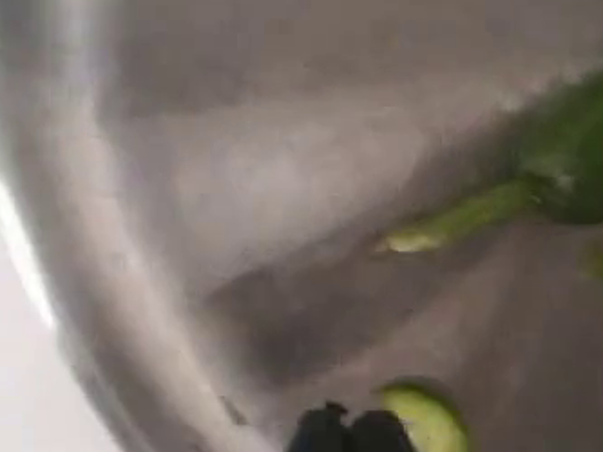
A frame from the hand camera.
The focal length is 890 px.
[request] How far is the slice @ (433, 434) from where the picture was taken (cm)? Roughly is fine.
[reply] 17
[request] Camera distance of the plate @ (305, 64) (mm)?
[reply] 175
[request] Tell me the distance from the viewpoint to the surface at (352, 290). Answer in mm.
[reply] 174
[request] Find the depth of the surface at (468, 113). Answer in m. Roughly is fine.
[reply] 0.18
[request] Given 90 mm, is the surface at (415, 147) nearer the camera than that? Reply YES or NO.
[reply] NO
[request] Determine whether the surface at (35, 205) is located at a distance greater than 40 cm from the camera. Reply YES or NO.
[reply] NO
